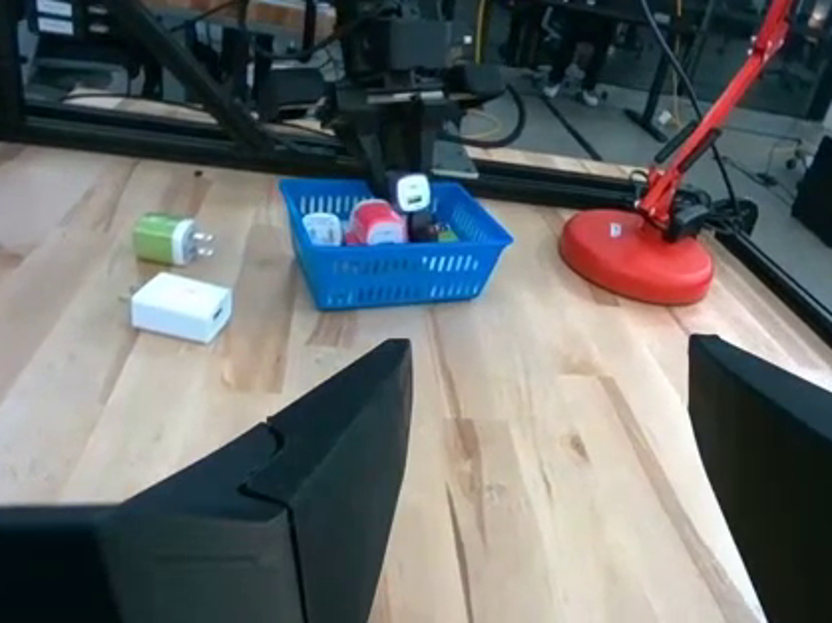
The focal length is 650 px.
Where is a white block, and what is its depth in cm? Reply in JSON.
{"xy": [180, 307], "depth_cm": 38.7}
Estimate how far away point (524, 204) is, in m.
0.71
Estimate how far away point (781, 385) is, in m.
0.09
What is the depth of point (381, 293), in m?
0.46
